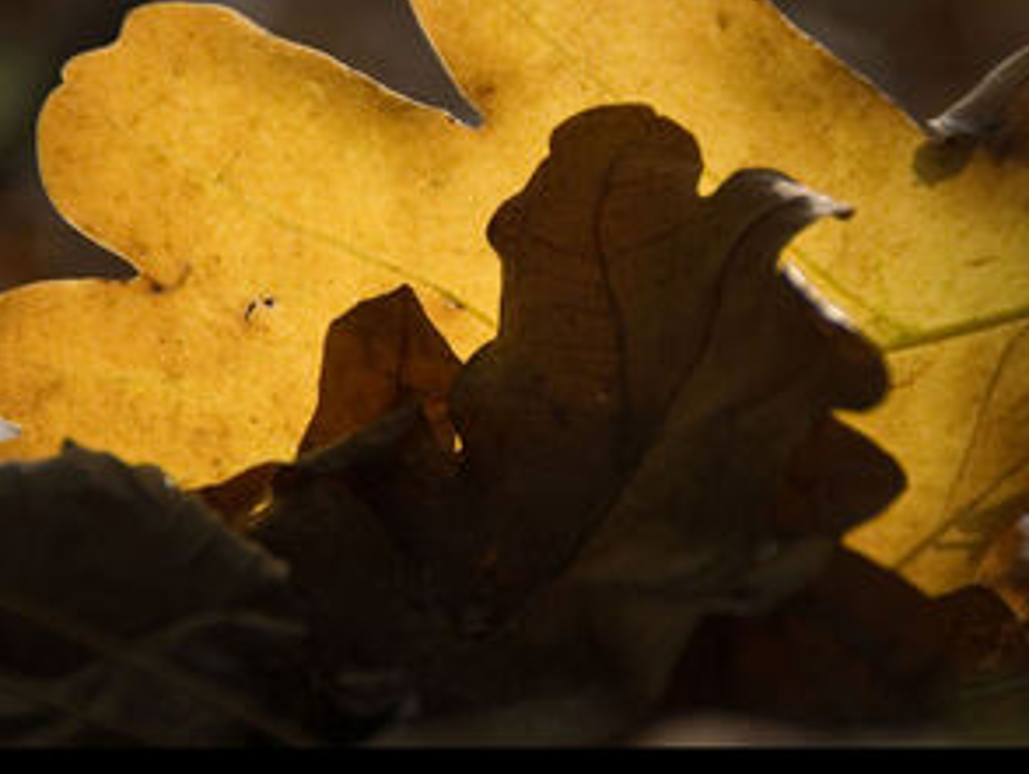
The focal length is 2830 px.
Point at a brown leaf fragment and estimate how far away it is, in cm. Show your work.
Location: (600, 450)
Endpoints: (404, 737), (803, 190)
Apparent span = √((803 - 404)² + (737 - 190)²) = 677 px
True span ≈ 4.3 cm
Distance from the camera = focal length × true span / apparent span = 2830 × 4.3 / 677 = 18.0 cm
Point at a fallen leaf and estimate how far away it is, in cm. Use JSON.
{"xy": [421, 190], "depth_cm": 20.1}
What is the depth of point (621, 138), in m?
0.19
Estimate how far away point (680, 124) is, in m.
0.20
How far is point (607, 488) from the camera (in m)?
0.18
